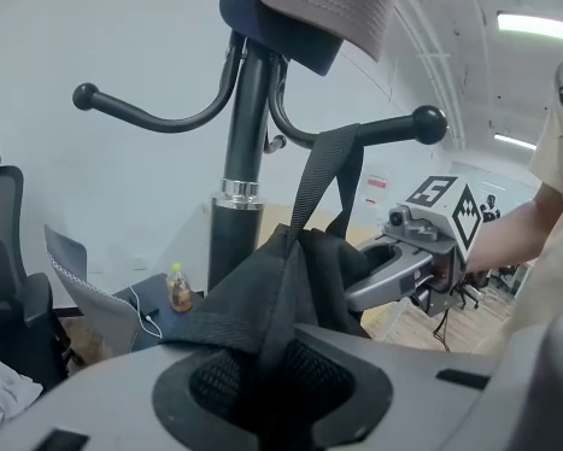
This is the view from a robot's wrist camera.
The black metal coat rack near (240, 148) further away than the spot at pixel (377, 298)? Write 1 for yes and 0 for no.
0
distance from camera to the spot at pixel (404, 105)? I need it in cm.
201.7
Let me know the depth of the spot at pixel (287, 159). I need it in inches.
51.0
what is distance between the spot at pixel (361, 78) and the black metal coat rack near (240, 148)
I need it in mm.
2069
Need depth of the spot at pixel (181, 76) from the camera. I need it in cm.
72.9
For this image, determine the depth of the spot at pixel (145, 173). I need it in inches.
31.3
